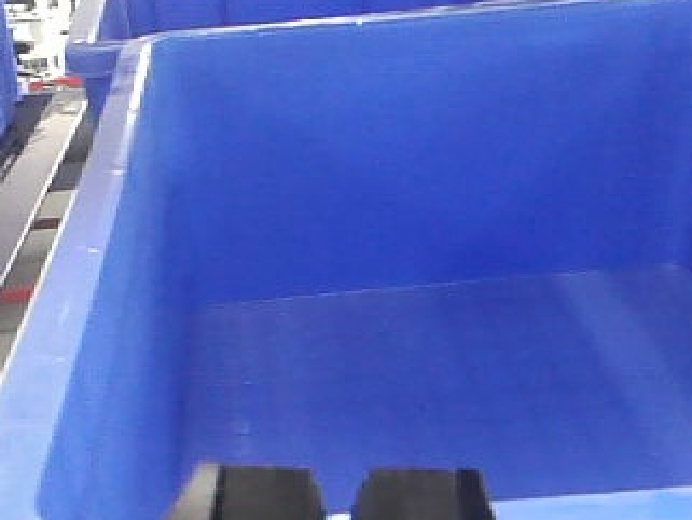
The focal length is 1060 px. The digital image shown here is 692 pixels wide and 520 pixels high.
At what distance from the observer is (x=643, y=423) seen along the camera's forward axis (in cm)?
48.7

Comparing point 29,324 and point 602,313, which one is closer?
point 29,324

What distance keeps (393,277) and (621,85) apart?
16.5 cm

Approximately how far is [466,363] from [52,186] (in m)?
0.38

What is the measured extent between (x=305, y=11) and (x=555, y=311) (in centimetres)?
54.0

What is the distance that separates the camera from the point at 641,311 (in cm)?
58.2

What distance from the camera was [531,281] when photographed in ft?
2.06

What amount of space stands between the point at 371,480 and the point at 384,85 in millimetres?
480

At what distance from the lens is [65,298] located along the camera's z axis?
28.8 cm

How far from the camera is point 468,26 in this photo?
1.884 feet

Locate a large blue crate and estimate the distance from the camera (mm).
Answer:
[544,374], 531 mm

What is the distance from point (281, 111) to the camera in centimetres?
58.2

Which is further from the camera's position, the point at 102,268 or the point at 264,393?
the point at 264,393

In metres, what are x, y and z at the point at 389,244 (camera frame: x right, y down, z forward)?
(0.025, -0.009, 0.618)

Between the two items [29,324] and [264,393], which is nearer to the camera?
[29,324]

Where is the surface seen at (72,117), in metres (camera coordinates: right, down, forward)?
(-0.237, -0.123, 0.917)

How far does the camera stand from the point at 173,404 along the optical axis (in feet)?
1.51

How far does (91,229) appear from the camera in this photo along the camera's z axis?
0.33 metres
